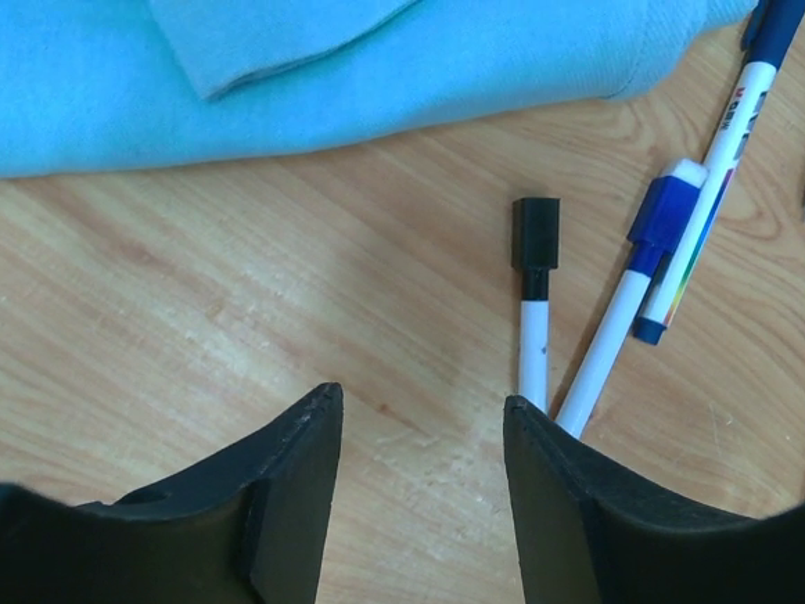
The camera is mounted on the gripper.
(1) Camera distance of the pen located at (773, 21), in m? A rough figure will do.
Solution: ~0.18 m
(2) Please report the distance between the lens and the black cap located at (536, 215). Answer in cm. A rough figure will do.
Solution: ~17 cm
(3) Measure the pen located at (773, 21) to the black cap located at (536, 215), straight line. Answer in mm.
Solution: ~103 mm
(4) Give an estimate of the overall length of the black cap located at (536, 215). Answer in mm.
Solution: ~32 mm
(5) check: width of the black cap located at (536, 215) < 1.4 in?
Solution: Yes
